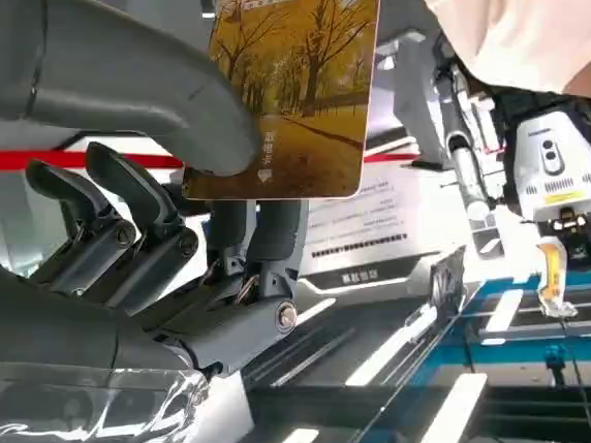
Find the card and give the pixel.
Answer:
(297, 77)

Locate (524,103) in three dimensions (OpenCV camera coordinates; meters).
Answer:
(0.859, -0.446, 1.750)

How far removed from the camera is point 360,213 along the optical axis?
7.475 m

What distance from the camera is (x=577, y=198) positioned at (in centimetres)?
169.0

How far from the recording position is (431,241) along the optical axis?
7.304m

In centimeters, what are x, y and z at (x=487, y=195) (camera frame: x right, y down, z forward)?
(77.3, -10.6, 188.2)

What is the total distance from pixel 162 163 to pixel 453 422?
2607 millimetres

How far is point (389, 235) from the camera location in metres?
7.417

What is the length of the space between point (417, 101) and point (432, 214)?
412.4 cm

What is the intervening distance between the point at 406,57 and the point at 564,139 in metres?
2.023

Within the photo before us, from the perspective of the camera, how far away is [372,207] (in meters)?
7.439

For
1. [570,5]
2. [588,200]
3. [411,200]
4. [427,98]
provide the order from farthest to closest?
1. [411,200]
2. [427,98]
3. [588,200]
4. [570,5]

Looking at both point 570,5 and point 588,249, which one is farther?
point 588,249

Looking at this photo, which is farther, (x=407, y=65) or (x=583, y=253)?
(x=407, y=65)

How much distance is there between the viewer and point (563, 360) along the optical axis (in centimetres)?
400.1

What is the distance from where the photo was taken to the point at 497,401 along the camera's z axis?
3525mm

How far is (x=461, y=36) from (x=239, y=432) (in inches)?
152.14

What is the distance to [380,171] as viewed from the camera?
24.279ft
